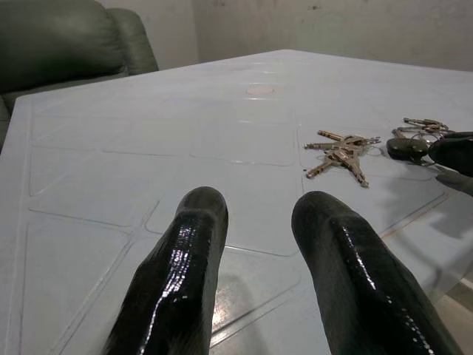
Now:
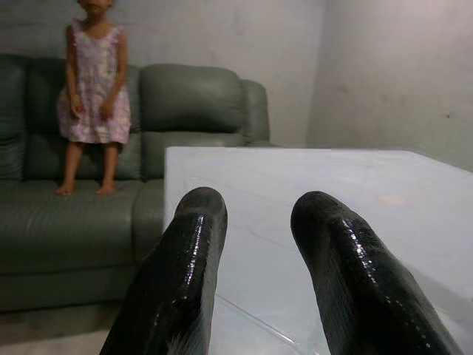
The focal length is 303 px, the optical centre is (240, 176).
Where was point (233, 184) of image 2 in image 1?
[95, 114]
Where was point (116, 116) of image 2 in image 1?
out of view
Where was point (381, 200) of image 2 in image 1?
[250, 93]
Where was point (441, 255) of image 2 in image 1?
[292, 122]
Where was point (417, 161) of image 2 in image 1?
[292, 56]
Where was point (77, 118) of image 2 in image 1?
out of view
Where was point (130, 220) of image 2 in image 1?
hidden
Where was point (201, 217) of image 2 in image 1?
on the gripper
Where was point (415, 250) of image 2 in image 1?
[270, 124]
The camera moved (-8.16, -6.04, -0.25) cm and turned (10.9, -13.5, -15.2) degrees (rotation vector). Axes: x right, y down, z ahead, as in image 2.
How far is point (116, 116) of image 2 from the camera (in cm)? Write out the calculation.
In image 1: out of view, so can't triangulate
Estimated depth ≈ 126.4 cm
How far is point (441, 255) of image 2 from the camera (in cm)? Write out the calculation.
In image 1: (292, 122)
Lens distortion: small
Without the rotation = (292, 122) rotated by (-10.9, 13.5, 15.2) degrees = (374, 204)
Shift in x = 374 − 441 = -67 px
Pixels from centre = 374 − 240 = 134 px
Depth = (focal length × move right − pixels from centre × move ahead) / shift = (303 × (-8.16) − 134 × (-0.25)) / (-67) = (-2472.48 − (-33.5)) / (-67) = -2438.98 / (-67) = 36.4 cm
